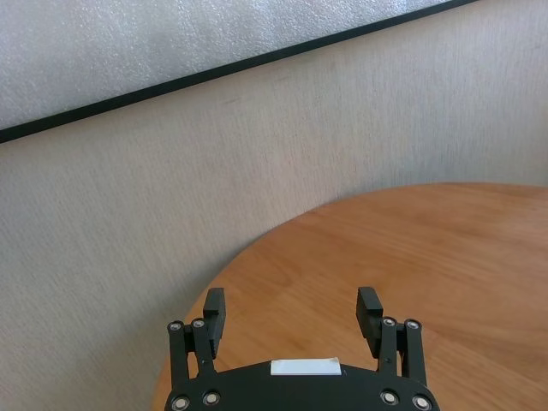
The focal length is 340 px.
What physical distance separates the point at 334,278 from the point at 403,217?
0.154 metres

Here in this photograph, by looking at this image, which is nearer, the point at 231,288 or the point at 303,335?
the point at 303,335

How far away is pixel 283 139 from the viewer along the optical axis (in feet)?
1.600

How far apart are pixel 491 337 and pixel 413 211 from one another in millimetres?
221

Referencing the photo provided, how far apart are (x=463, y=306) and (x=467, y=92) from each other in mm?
474

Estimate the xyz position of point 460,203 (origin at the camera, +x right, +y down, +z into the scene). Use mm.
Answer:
(272, -8, 477)

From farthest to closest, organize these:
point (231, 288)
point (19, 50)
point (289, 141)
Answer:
point (289, 141), point (231, 288), point (19, 50)

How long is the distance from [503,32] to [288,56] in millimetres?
471

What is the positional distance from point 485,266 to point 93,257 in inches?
18.26

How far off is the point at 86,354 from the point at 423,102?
667mm

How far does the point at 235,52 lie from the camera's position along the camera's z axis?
39.3cm

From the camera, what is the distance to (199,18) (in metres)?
0.363

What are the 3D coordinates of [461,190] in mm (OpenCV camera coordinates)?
(289, -28, 503)

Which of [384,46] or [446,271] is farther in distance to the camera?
[384,46]

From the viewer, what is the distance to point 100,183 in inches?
15.55

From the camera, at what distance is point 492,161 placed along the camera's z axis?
749mm

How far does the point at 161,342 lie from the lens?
51.4 centimetres

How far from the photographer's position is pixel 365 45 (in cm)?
49.3

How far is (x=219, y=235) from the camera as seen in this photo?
19.49 inches

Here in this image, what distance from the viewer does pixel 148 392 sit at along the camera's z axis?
538 millimetres

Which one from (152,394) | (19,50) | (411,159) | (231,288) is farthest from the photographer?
(411,159)

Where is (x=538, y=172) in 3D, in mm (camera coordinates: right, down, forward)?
(693, -94, 860)

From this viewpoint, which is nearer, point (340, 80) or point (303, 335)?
point (303, 335)
